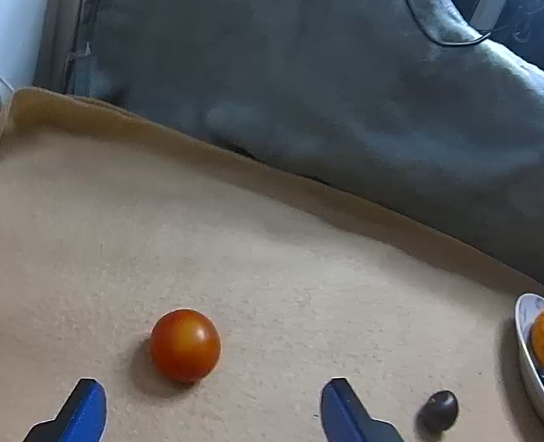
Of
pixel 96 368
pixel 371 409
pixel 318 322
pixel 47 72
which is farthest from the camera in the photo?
pixel 47 72

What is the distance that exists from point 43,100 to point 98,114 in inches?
1.63

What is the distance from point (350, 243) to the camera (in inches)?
11.75

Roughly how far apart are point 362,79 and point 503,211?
17.9 cm

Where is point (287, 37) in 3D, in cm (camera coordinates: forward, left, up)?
(26.2, -1.5, 13.2)

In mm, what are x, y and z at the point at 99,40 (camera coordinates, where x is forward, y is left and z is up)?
(255, 122, 141)

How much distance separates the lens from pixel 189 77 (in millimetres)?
281

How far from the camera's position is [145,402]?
0.481 feet

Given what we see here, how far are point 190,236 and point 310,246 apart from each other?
0.086 metres

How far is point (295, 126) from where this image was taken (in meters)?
0.291

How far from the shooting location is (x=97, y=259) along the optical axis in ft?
0.638

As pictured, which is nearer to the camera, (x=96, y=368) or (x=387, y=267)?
(x=96, y=368)

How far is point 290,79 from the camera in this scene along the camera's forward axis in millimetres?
276

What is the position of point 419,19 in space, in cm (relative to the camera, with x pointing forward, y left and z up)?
(24.6, -11.0, 14.8)

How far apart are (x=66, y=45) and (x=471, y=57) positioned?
307 mm

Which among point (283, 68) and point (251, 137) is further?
point (251, 137)

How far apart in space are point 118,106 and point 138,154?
4.7 cm

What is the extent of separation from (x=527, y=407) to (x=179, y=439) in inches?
10.94

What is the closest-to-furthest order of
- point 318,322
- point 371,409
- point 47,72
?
point 371,409 → point 318,322 → point 47,72

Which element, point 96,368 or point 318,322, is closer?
point 96,368

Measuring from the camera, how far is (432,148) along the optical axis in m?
0.292

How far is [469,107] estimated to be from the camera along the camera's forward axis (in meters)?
0.281

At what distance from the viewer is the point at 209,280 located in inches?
8.45
